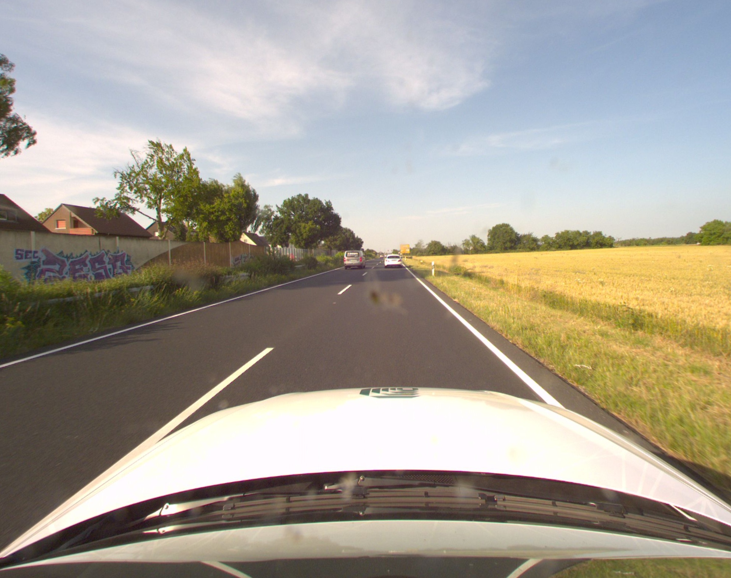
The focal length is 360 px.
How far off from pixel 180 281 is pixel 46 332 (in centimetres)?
526

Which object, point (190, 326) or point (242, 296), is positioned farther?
point (242, 296)

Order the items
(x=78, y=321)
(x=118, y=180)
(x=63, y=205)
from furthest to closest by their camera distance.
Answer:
(x=63, y=205) → (x=118, y=180) → (x=78, y=321)

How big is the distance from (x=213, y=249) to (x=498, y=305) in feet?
121

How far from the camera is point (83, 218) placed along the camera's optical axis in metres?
51.7

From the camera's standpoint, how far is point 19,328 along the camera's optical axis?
21.4 ft

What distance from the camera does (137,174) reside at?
38.3 meters

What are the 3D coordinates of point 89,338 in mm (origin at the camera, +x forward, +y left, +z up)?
(7375, 5332, -916)

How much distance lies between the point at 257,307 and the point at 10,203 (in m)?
51.0

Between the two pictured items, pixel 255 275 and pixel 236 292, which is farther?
pixel 255 275

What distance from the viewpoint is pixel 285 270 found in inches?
901

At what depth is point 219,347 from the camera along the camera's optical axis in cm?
628

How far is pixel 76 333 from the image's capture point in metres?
7.59

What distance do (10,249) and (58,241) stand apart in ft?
9.21

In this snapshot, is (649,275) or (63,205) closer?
(649,275)

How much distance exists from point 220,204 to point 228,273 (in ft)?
116

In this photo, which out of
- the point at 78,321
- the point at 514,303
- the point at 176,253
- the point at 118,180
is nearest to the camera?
the point at 78,321

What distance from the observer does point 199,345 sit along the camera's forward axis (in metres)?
6.51

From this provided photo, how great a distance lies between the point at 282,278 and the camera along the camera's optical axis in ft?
67.4

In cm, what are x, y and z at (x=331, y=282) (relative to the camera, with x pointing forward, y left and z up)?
(2030, 187, 42)

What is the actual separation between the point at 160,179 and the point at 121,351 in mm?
37892

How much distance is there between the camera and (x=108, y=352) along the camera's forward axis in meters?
6.16

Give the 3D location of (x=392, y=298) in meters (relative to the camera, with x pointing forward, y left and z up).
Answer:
(12.27, -0.95, -0.30)
